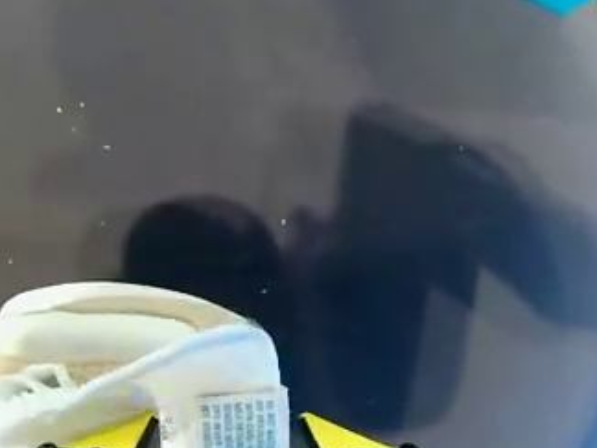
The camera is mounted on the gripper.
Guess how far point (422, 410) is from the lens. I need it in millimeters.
approximately 201 millimeters

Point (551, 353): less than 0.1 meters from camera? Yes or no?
no

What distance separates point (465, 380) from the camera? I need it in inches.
approximately 8.5 inches

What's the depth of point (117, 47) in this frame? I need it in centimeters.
approximately 16.8 centimeters

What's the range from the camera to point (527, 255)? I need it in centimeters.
approximately 24.8 centimeters

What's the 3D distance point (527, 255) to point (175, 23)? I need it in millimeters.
approximately 270 millimeters

